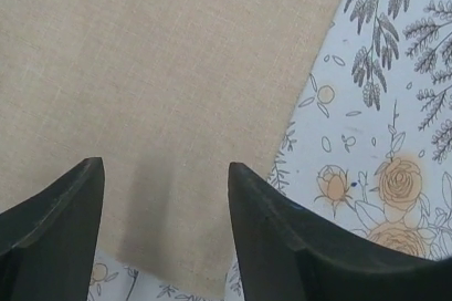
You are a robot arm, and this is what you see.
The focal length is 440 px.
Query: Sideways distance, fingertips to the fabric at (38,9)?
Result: Left 5.8 cm
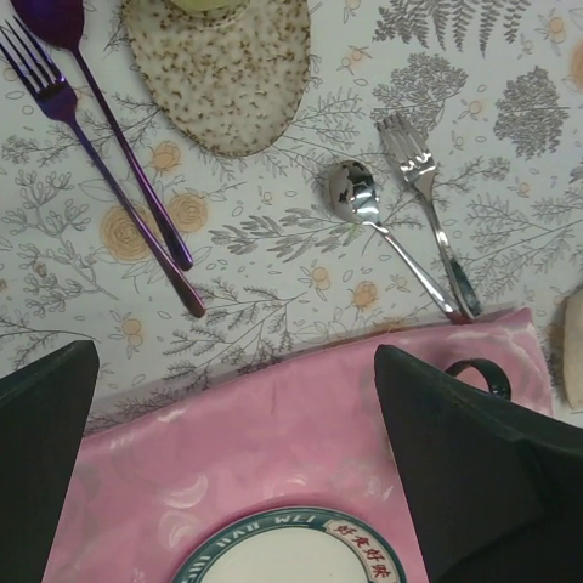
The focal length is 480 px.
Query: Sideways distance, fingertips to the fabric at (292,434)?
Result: Right 4.0 cm
